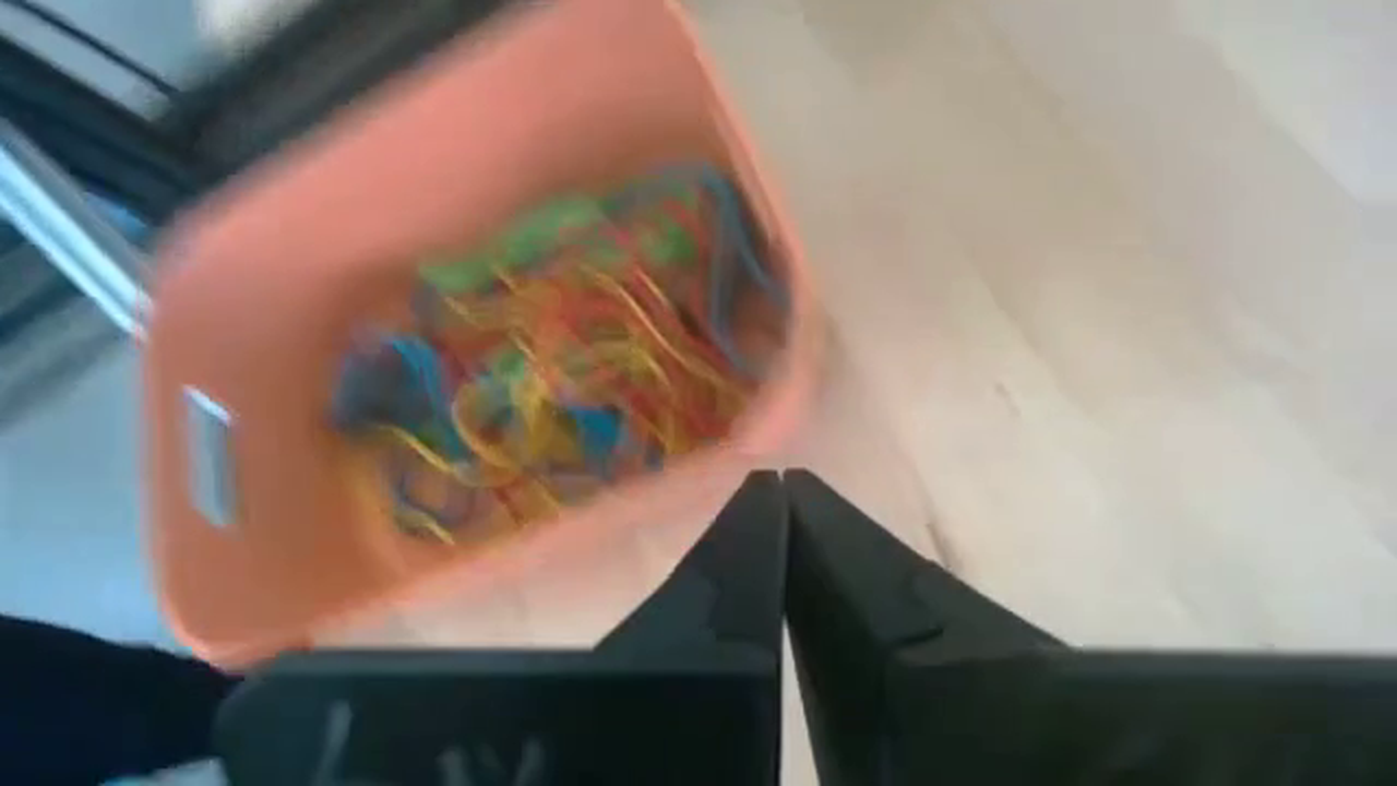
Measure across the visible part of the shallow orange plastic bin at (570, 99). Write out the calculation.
Real size ≈ 15.2 cm
Opposite edges: (352, 109), (538, 564)
Size in the image = sqrt((538 - 352)^2 + (564 - 109)^2) = 492 px
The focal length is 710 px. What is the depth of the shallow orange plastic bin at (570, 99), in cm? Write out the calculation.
Depth = focal length * real size / size in the image = 710 * 15.2 / 492 = 21.9 cm
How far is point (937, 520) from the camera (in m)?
0.212
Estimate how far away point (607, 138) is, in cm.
24.8
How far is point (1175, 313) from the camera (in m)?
0.204
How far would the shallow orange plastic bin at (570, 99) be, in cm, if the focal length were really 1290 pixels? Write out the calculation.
Depth = focal length * real size / size in the image = 1290 * 15.2 / 492 = 39.9 cm
